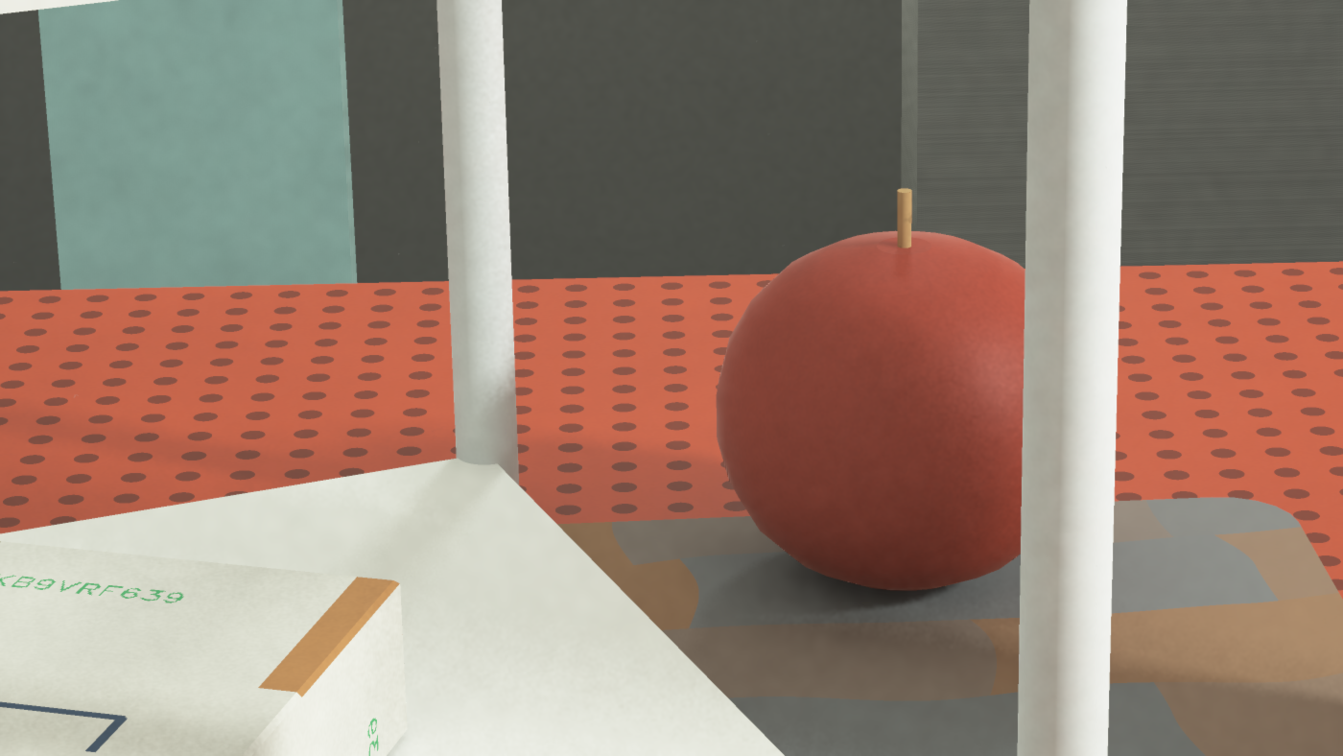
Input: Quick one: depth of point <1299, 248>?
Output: ~3.265 meters
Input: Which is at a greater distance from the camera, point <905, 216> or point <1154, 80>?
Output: point <1154, 80>
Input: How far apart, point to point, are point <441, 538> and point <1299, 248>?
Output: ~2.685 meters
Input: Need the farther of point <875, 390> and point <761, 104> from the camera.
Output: point <761, 104>
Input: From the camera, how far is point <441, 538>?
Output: ~0.652 meters
